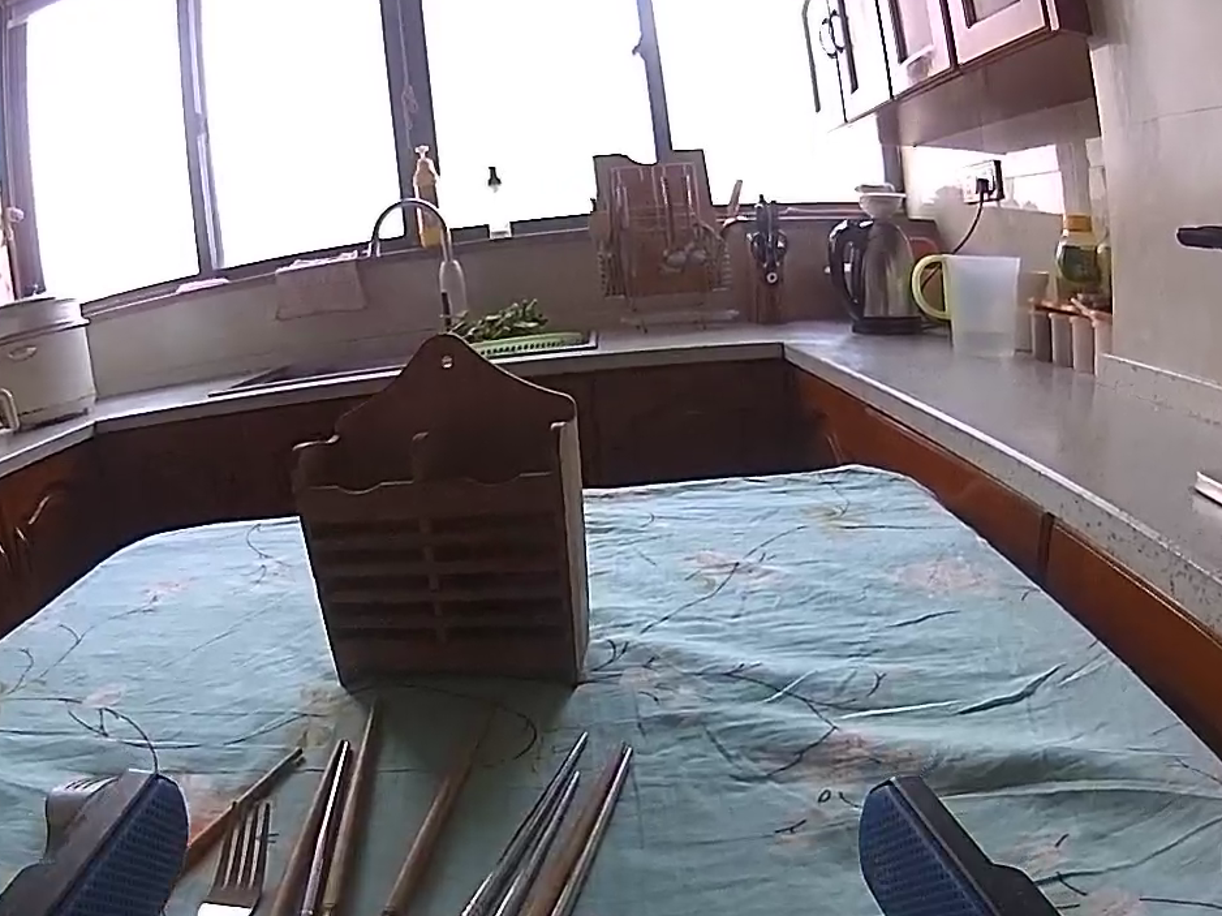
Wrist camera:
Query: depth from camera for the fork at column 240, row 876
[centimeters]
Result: approximately 27.5 centimeters
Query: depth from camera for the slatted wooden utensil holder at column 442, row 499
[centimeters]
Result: approximately 37.6 centimeters
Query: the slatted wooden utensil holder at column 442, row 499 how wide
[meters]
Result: approximately 0.141 meters
